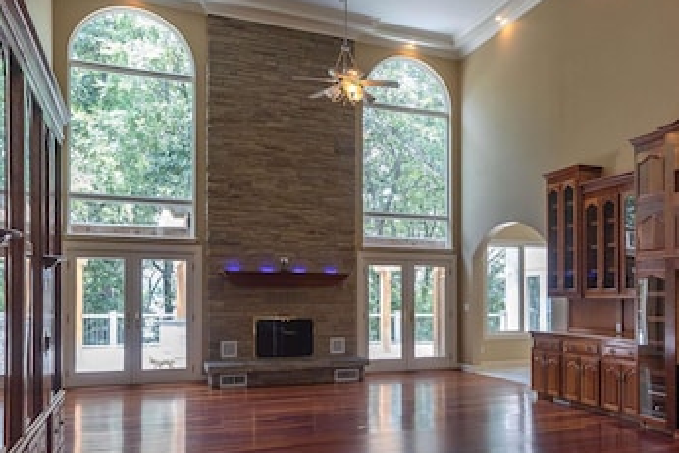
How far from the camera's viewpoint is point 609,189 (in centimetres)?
744

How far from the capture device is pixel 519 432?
6.21m

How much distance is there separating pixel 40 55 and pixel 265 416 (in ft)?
14.3

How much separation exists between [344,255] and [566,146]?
4202 mm

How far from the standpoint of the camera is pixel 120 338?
10.4 m

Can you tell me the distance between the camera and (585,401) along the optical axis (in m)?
7.29

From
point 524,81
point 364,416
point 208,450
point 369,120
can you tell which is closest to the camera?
point 208,450

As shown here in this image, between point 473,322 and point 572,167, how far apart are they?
4171 millimetres

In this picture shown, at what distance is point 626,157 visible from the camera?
24.7 ft

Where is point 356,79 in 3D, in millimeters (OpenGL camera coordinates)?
(227, 1762, -8083)

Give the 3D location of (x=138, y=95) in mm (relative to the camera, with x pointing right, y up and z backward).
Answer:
(-3005, 1998, -10726)

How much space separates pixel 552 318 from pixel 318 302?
390cm

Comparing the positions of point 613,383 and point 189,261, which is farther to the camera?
point 189,261

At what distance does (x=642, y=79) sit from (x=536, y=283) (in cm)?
525

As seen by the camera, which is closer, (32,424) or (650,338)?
(32,424)

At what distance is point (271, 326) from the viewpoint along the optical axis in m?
10.7

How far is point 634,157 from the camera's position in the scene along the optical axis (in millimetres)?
6726

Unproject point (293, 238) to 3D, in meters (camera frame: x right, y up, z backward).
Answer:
(-0.71, -0.20, -11.04)

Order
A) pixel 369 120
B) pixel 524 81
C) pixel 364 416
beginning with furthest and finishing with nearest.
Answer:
pixel 369 120 > pixel 524 81 > pixel 364 416

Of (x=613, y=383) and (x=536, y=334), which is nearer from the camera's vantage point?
(x=613, y=383)

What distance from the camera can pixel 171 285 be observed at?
1065 centimetres

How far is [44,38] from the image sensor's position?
8.52 m

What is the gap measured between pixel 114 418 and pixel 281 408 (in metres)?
1.80
